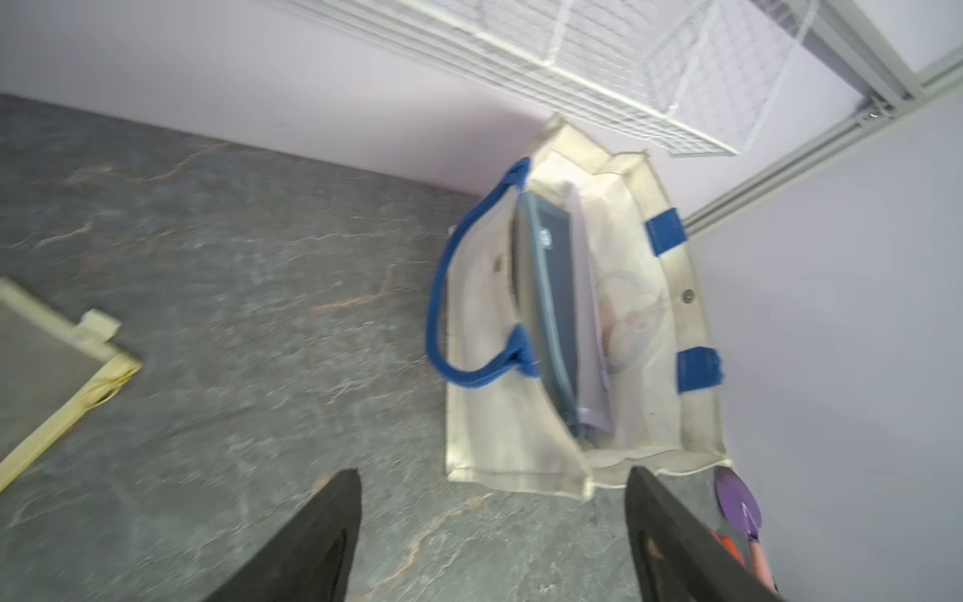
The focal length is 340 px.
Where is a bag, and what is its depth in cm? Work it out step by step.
Location: (513, 448)
Edges: (537, 142), (594, 487)
Apparent span = sqrt((594 - 537)^2 + (487 - 142)^2) = 350 px
Actual span ≈ 25.8 cm
Depth = focal length * actual span / apparent span = 340 * 25.8 / 350 = 25.1 cm
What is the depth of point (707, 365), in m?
0.302
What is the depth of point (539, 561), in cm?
39.8
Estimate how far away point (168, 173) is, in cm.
35.9
